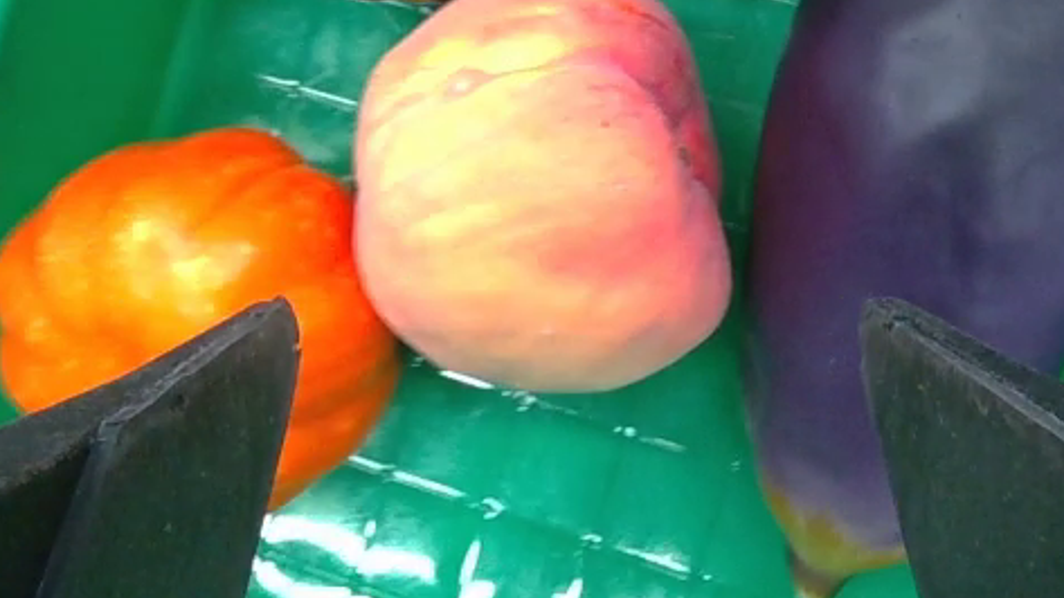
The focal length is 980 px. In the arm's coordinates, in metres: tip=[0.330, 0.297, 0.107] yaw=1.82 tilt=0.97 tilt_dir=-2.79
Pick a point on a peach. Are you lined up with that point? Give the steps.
Peach: pixel (543, 261)
Spot straight below the gripper: (594, 338)
Gap right in the image: about -0.007 m
Gap up in the image: about 0.012 m
Image right, in the arm's axes = (cos(yaw), sin(yaw)) = (cos(1.82), sin(1.82)) = (-0.247, 0.969)
Image up, in the arm's axes = (-sin(yaw), cos(yaw)) = (-0.969, -0.247)
Move = gap right * image right + gap up * image up = -0.007 * (-0.247, 0.969) + 0.012 * (-0.969, -0.247) = (-0.010, -0.010) m
New position = tip + move = (0.330, 0.297) + (-0.010, -0.010) = (0.320, 0.287) m
Distance to move = sqrt((-0.010)^2 + (-0.010)^2) = 0.014 m
Lined up (within 0.02 m)? 0.014 < 0.02, so yes
